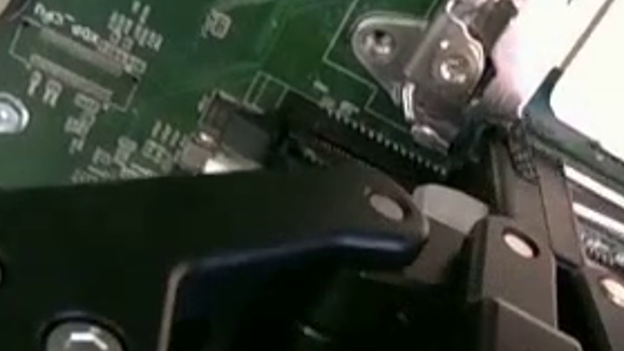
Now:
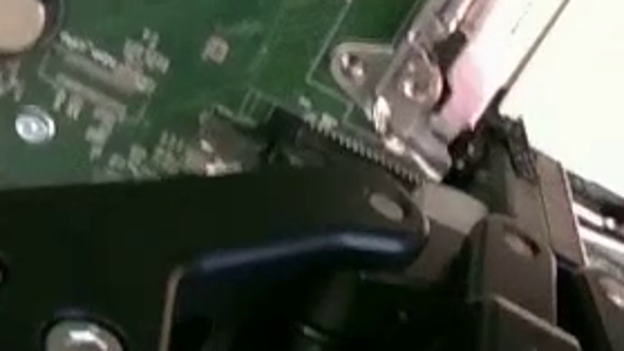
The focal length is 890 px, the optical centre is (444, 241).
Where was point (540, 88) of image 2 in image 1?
[600, 67]
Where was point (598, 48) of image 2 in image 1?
out of view
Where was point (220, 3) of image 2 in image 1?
out of view
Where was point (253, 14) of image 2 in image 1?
out of view
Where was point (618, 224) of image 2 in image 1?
out of view
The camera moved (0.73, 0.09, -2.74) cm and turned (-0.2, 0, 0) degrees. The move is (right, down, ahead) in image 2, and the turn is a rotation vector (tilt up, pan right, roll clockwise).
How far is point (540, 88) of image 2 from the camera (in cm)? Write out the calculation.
Same point in image 1: (600, 67)
Lens distortion: small
With the camera's turn undone = (600, 67) rotated by (0.2, 0, 0) degrees = (600, 64)
Parallax in x = 600 - 540 = 60 px
Pixels from centre = 600 - 444 = 156 px
Depth = (focal length * move right - pixels from centre * move ahead) / parallax = (890 * 0.73 - 156 * (-2.74)) / 60 = (649.7 - (-427.44)) / 60 = 1077.14 / 60 = 18.0 cm
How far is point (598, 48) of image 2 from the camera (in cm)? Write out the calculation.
Same point in image 1: out of view, so can't triangulate
Depth ~ 17.1 cm
